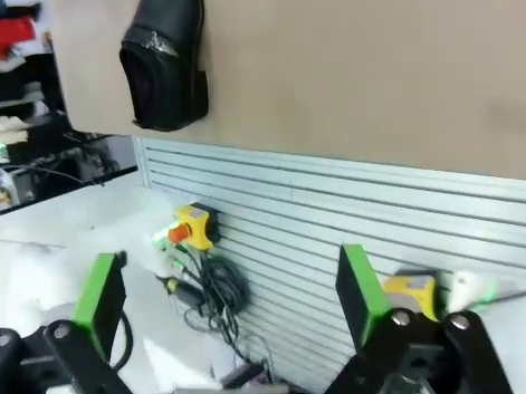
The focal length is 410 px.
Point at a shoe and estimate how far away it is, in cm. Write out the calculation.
Location: (162, 38)
Opposite edges: (125, 34), (201, 31)
Apparent size = √((201 − 125)² + (34 − 31)²) = 76 px
True size ≈ 10.0 cm
Depth = focal length × true size ÷ apparent size = 410 × 10.0 ÷ 76 = 53.9 cm
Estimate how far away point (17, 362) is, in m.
0.081
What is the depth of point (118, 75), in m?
0.735
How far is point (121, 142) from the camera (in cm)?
290.6
